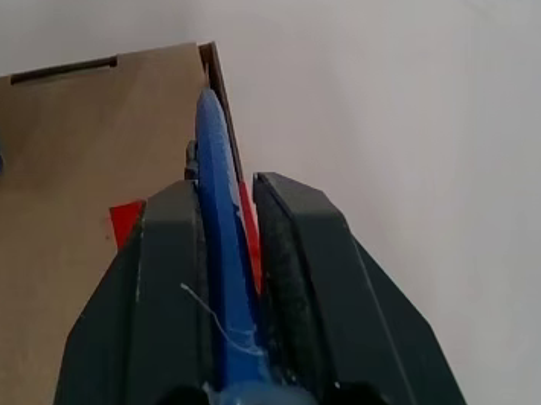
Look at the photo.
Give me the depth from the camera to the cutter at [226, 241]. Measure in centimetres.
7.8 cm
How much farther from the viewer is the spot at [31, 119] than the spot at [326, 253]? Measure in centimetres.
10.3 cm
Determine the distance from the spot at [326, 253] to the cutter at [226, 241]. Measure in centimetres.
1.4 cm
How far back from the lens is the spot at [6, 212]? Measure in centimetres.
16.7 cm
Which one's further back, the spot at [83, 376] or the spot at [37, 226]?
the spot at [37, 226]
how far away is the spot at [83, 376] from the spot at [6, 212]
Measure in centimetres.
12.2 cm
